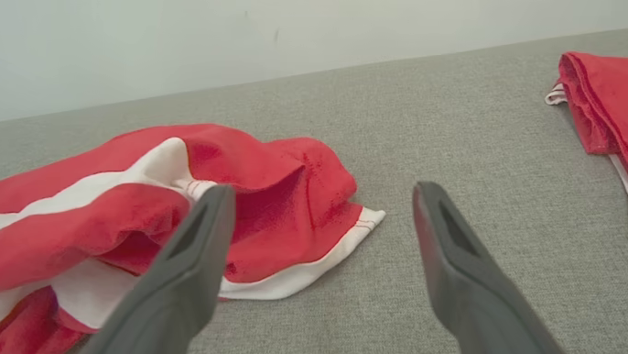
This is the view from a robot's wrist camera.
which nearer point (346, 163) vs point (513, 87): point (346, 163)
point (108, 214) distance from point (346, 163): 161 mm
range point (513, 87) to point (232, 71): 416 mm
